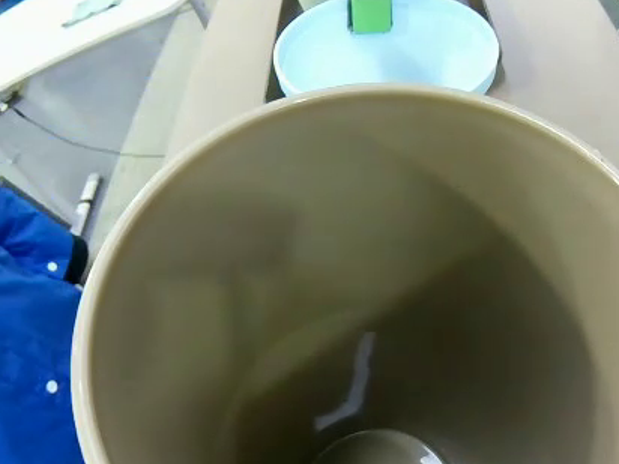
The depth of the point at column 135, row 140 is 2.48 m.
The depth of the point at column 160, row 84 exceeds that of the point at column 382, row 21 by 2.41 m.
The estimated depth of the point at column 190, row 93 from the camera is 0.77 m.
The point at column 141, row 54 appears at a camera distance of 2.99 m.
